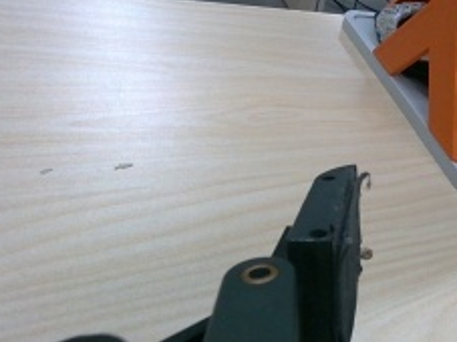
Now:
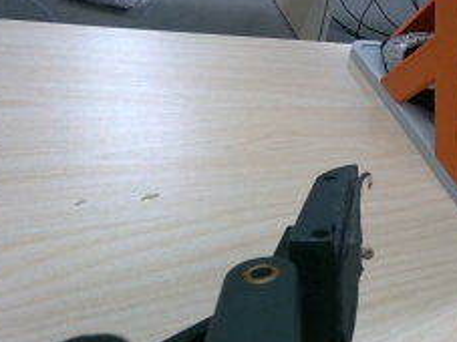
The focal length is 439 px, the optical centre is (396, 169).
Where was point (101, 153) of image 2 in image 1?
[71, 120]
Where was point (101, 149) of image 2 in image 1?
[71, 116]
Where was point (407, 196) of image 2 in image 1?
[398, 170]
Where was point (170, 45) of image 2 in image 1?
[150, 10]
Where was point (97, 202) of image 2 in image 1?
[65, 171]
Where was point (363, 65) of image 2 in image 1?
[355, 36]
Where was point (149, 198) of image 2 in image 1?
[122, 167]
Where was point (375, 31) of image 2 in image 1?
[371, 9]
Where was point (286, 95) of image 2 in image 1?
[274, 65]
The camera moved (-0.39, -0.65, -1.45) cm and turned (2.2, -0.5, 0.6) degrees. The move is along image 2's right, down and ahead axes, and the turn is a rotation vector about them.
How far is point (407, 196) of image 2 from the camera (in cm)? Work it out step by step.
Match in image 1: (398, 170)
Lens distortion: small
Corrected for the turn = (398, 170) rotated by (-2.2, 0.5, -0.6) degrees = (402, 187)
Parallax in y = 187 − 196 = -9 px, too small to triangulate
Estimated depth ≈ 31.3 cm
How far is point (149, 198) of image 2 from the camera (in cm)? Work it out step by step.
Match in image 1: (122, 167)
Lens distortion: small
Corrected for the turn = (122, 167) rotated by (-2.2, 0.5, -0.6) degrees = (127, 187)
Parallax in x = 127 − 149 = -22 px
Pixels from centre = 127 − 396 = -269 px
Depth = (focal length × move right − pixels from centre × move ahead) / parallax = (439 × (-0.39) − (-269) × (-1.45)) / (-22) = (-171.21 − 390.05) / (-22) = -561.26 / (-22) = 25.5 cm
